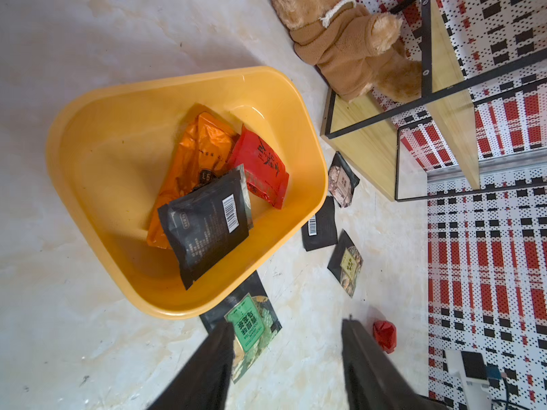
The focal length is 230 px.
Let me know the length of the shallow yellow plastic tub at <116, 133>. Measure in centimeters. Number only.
24.3
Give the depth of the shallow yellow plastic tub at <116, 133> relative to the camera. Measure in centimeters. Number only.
19.7
